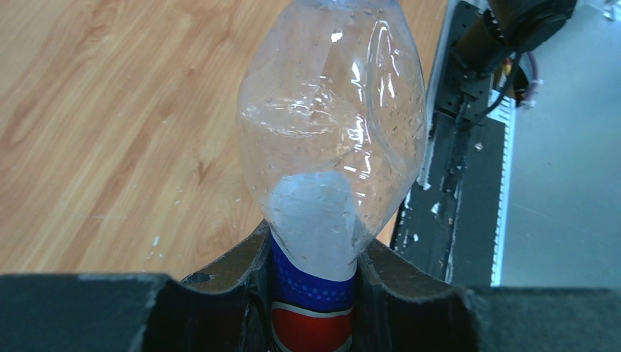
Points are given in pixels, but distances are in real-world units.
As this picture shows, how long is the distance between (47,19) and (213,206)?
0.823 feet

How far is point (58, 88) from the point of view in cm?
29.4

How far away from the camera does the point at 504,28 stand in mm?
336

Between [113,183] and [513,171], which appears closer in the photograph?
[113,183]

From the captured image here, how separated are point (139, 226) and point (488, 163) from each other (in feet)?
1.284

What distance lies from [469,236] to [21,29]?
50.3cm

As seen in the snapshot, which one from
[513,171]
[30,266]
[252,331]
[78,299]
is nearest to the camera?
[78,299]

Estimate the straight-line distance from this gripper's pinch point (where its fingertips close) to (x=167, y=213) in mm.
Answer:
191

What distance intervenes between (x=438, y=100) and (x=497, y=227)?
0.553 feet

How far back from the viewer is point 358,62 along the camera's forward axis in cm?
7.6

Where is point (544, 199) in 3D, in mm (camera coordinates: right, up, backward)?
(290, -26, -398)

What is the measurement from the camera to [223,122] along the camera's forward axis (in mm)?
325

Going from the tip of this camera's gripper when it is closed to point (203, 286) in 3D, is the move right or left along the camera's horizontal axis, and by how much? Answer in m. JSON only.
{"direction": "left", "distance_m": 0.022}

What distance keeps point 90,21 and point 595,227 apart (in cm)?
63.9

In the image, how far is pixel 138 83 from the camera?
1.031 ft

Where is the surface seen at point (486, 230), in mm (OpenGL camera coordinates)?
(196, -59, -362)

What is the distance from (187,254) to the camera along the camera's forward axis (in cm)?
28.0

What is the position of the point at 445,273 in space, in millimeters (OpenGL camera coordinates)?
(137, -100, -334)

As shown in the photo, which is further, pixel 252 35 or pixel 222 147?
pixel 252 35

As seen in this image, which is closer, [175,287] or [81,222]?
[175,287]

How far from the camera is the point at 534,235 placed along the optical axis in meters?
0.378

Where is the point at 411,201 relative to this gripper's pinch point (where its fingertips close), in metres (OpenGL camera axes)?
(0.107, -0.007, -0.203)

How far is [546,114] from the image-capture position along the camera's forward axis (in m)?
0.446

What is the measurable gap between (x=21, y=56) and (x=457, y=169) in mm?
465

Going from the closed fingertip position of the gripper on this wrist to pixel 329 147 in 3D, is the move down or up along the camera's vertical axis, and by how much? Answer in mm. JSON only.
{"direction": "up", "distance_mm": 25}

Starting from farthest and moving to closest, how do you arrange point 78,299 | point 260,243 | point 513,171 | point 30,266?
point 513,171
point 30,266
point 260,243
point 78,299

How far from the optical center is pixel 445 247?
0.343 meters
